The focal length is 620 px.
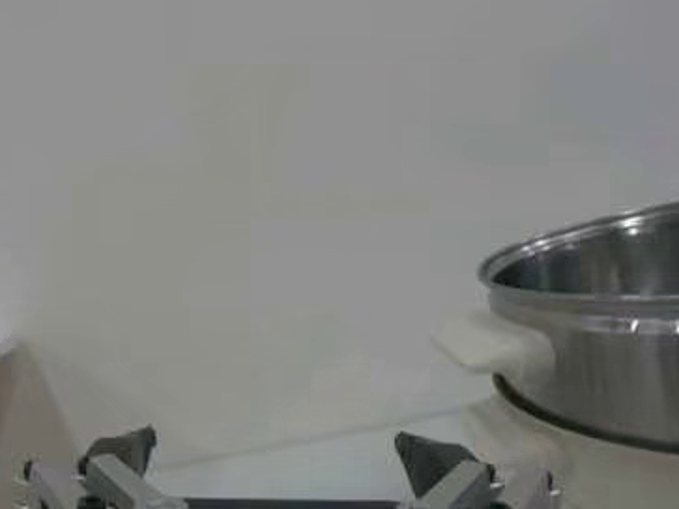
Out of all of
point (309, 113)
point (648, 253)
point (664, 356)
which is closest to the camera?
point (664, 356)

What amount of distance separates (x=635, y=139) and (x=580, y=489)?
0.475m

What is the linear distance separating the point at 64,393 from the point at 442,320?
46.0 centimetres

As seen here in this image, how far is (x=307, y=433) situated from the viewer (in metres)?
0.738

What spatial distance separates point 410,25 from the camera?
0.684 metres

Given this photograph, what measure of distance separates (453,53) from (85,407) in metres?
0.584

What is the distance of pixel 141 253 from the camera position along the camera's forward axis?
2.242 feet

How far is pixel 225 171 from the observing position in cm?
68.2

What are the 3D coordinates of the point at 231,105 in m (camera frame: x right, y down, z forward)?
(-0.120, -0.162, 0.672)

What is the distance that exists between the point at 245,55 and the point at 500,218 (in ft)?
1.098

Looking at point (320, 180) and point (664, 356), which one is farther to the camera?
point (320, 180)

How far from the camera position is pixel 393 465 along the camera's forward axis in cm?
64.0

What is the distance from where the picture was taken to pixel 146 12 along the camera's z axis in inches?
25.44

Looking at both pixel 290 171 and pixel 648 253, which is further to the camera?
pixel 290 171

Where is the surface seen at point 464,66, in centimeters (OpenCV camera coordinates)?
(13.1, -20.0, 69.7)

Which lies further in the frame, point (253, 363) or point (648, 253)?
point (253, 363)

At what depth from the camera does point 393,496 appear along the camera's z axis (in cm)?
58.2

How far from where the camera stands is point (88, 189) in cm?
66.5

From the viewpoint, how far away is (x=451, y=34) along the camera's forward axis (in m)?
0.690

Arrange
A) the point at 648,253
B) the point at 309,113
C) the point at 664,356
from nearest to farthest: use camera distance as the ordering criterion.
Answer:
the point at 664,356, the point at 648,253, the point at 309,113

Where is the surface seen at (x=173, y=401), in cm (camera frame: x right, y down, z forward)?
(-20.2, 17.7, 71.6)

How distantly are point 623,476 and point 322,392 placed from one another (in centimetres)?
44.2

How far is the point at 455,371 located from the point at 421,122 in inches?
11.41
